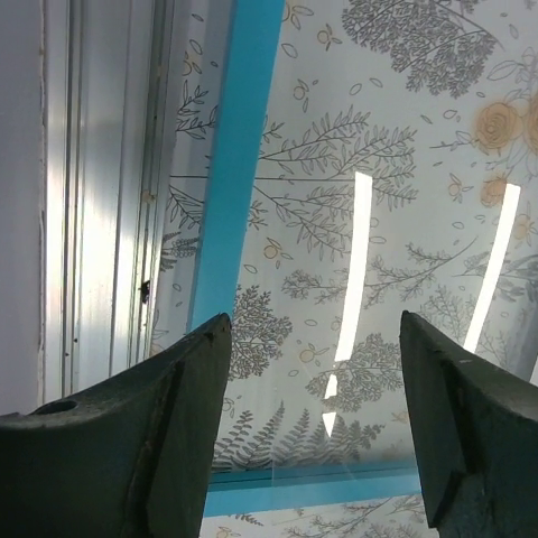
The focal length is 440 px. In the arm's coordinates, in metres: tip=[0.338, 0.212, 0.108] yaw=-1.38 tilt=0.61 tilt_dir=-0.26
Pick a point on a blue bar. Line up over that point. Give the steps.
Blue bar: pixel (253, 19)
Spot straight below the gripper: (261, 251)
Gap right in the image ≈ -0.001 m
Gap up in the image ≈ 0.111 m
Image right, in the arm's axes = (cos(yaw), sin(yaw)) = (cos(-1.38), sin(-1.38)) = (0.190, -0.982)
Image up, in the arm's axes = (-sin(yaw), cos(yaw)) = (0.982, 0.190)
Move = gap right × image right + gap up × image up = -0.001 × (0.190, -0.982) + 0.111 × (0.982, 0.190) = (0.109, 0.022) m
New position = tip + move = (0.338, 0.212) + (0.109, 0.022) = (0.447, 0.234) m
Distance to move = √(0.109² + 0.022²) = 0.111 m
Lined up to begin with (within 0.02 m)? 0.111 ≥ 0.02, so no
